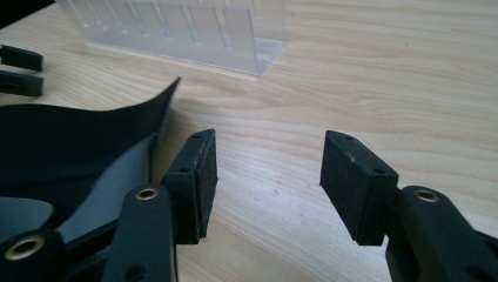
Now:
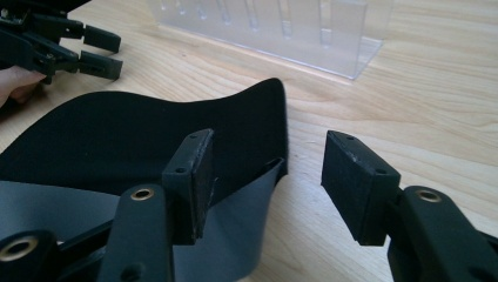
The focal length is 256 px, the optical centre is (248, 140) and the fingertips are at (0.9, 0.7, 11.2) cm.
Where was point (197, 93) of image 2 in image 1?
[120, 101]
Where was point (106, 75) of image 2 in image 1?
[25, 93]
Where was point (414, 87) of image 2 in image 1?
[306, 77]
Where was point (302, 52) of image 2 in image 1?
[213, 56]
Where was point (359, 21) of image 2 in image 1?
[248, 24]
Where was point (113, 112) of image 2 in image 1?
[28, 124]
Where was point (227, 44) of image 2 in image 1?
[151, 55]
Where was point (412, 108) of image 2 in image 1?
[304, 94]
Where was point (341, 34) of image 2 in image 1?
[237, 37]
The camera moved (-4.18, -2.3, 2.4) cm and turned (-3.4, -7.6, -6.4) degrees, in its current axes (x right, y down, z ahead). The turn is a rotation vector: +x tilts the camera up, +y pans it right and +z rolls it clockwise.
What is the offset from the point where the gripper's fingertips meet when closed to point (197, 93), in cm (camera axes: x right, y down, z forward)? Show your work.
Match in image 1: (120, 101)
Lens distortion: small
Without the rotation = (120, 101) rotated by (3.4, 7.6, 6.4) degrees = (164, 76)
Disparity in x = 164 − 197 = -33 px
Pixels from centre = 164 − 248 = -84 px
Depth = (focal length × move right − pixels from centre × move ahead) ÷ disparity = (256 × (-4.18) − (-84) × 2.4) ÷ (-33) = (-1070.08 − (-201.6)) ÷ (-33) = -868.48 ÷ (-33) = 26.3 cm
Right of the camera = (x − centre x) × depth ÷ focal length = (197 − 248) × 26.3 ÷ 256 = -5.2 cm
Down from the camera = (y − centre y) × depth ÷ focal length = (93 − 140) × 26.3 ÷ 256 = -4.8 cm
Offset = (right, down, depth) − fingertips = (-5.2, -4.8, 26.3) − (0.9, 0.7, 11.2) = (-6.1, -5.5, 15.1) cm
Between the fingers? no
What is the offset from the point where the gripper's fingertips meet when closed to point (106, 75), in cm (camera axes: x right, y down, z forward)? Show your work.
Match in image 1: (25, 93)
Lens distortion: small
Without the rotation = (25, 93) rotated by (3.4, 7.6, 6.4) degrees = (83, 62)
Disparity in x = 83 − 106 = -23 px
Pixels from centre = 83 − 248 = -165 px
Depth = (focal length × move right − pixels from centre × move ahead) ÷ disparity = (256 × (-4.18) − (-165) × 2.4) ÷ (-23) = (-1070.08 − (-396)) ÷ (-23) = -674.08 ÷ (-23) = 29.3 cm
Right of the camera ≈ -16.4 cm
Down from the camera ≈ -7.5 cm
Offset = (right, down, depth) − fingertips = (-16.4, -7.5, 29.3) − (0.9, 0.7, 11.2) = (-17.3, -8.2, 18.1) cm
Between the fingers? no
